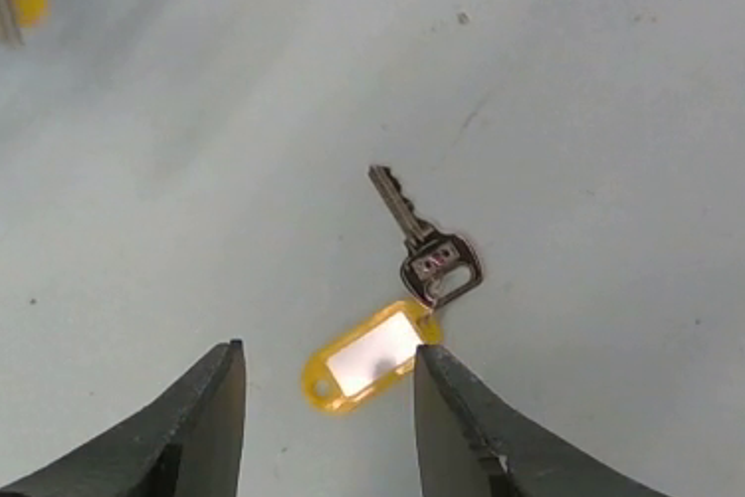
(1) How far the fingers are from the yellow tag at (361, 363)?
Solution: 102 millimeters
